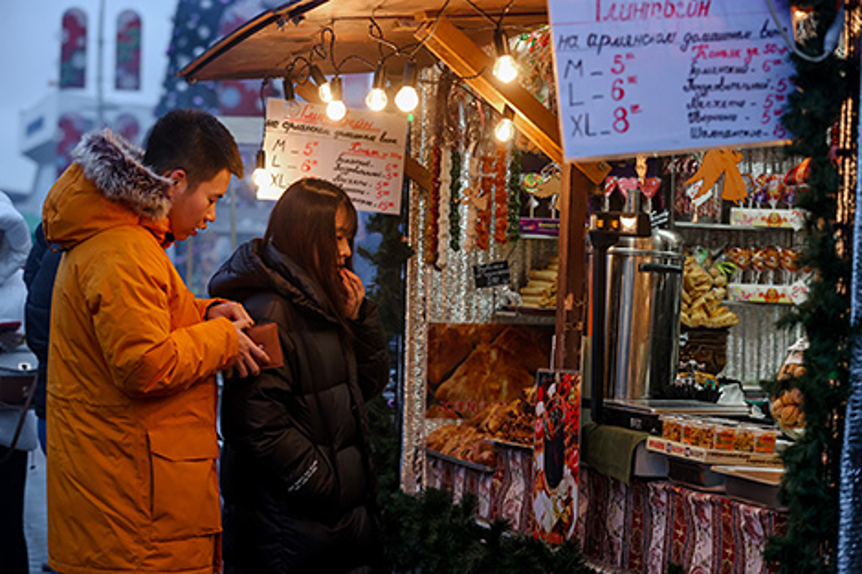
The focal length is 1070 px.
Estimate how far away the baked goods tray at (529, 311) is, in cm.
670.1
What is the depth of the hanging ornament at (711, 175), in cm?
487.9
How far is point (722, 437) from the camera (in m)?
3.947
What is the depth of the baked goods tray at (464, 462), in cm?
581.2
